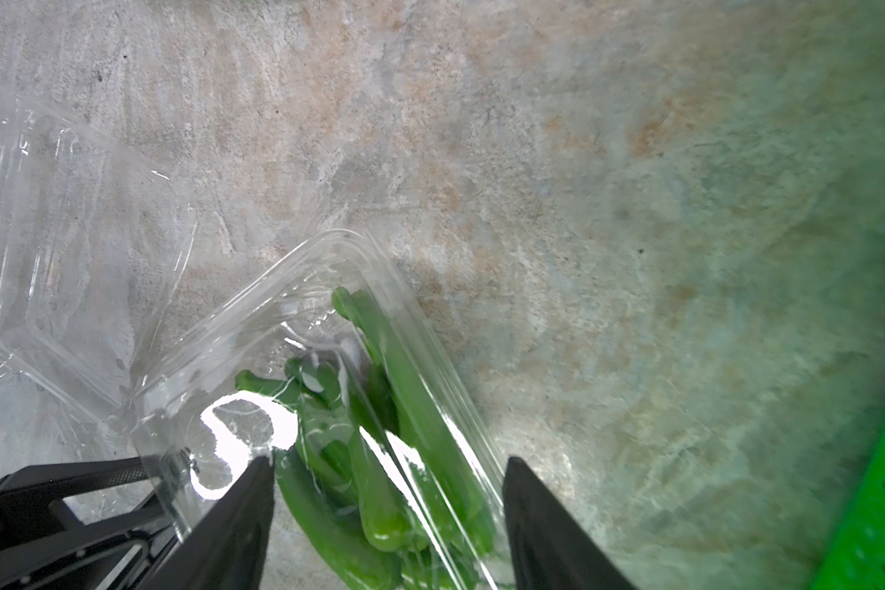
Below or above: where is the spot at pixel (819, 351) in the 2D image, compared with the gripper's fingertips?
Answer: above
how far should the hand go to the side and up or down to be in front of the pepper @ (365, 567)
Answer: 1.5 cm left and 7.9 cm down
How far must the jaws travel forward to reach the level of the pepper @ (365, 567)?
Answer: 1.8 cm
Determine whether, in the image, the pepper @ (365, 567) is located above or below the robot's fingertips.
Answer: below
